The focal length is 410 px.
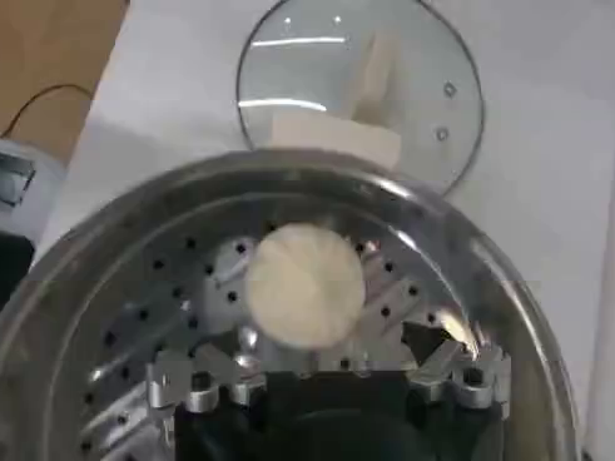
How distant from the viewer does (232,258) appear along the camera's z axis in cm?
27.1

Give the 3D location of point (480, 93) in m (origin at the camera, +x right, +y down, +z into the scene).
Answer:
(0.203, -0.161, 0.482)

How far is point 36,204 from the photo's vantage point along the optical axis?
2.898 ft

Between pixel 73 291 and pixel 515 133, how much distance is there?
47.8 cm

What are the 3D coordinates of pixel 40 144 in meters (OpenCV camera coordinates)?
(-0.761, -0.244, 1.149)

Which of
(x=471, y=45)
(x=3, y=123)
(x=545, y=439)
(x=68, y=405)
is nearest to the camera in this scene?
(x=545, y=439)

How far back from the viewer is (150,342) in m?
0.254

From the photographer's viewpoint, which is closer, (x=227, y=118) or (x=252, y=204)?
(x=252, y=204)

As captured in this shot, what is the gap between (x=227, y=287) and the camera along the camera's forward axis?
26.7 cm

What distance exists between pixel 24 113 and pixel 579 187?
4.450 feet

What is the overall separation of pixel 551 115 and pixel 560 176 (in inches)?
2.97

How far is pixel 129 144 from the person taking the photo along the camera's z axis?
43.6 centimetres

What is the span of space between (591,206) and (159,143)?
1.626 ft

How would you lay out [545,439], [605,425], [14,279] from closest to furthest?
[545,439], [605,425], [14,279]

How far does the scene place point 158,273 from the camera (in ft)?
0.861

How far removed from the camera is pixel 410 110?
47.1 centimetres

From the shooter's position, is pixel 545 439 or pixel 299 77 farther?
pixel 299 77

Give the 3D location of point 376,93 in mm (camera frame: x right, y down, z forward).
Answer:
(65, -131, 391)

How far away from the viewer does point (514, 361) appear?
0.228m

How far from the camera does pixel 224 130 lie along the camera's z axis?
0.448 meters

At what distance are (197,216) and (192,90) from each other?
246 millimetres

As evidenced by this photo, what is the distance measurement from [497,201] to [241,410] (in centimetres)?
42.4
